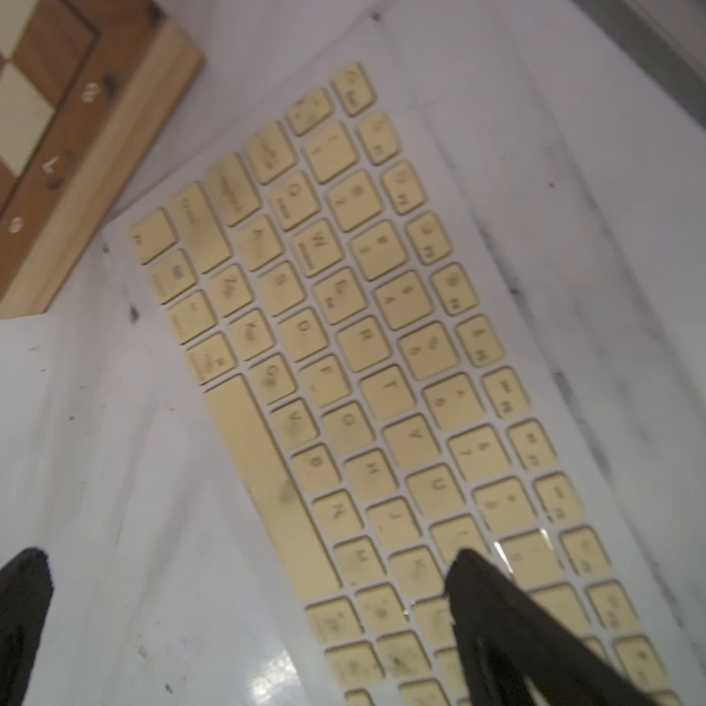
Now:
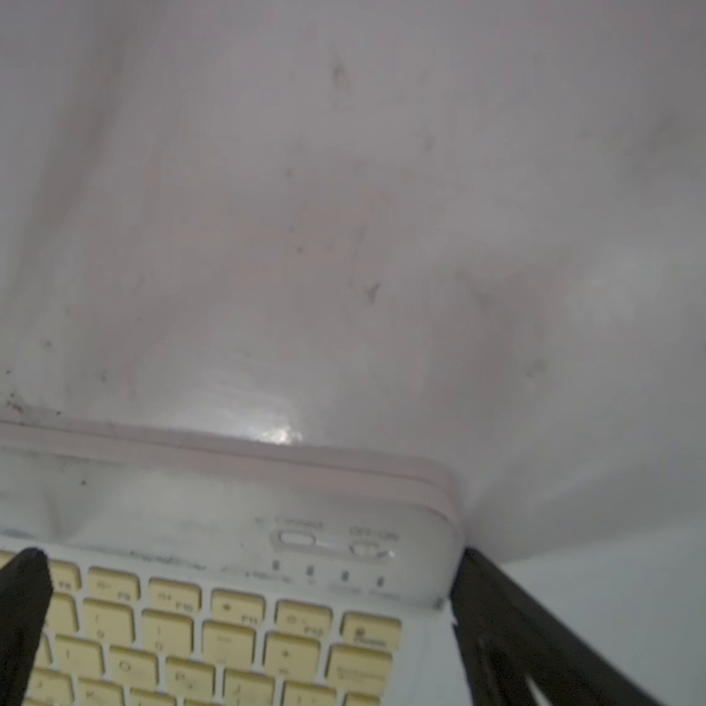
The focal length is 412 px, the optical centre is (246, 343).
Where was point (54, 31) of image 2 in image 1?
[165, 500]
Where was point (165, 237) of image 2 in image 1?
[211, 577]
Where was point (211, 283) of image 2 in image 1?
[232, 598]
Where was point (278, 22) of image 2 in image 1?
[246, 502]
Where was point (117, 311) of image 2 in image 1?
[192, 608]
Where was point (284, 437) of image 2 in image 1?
[278, 680]
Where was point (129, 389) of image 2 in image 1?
[199, 647]
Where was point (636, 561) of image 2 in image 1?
out of view
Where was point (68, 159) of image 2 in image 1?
[170, 543]
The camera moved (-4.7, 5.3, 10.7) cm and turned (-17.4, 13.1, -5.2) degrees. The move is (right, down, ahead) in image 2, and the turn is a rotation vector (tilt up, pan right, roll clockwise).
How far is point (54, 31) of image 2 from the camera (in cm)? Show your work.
In image 1: (165, 500)
Lens distortion: small, but non-square pixels can throw off triangulation
Depth by eye ~ 7.0 cm
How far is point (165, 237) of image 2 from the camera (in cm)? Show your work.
In image 1: (211, 577)
Lens distortion: small, but non-square pixels can throw off triangulation
Depth by eye ~ 7.9 cm
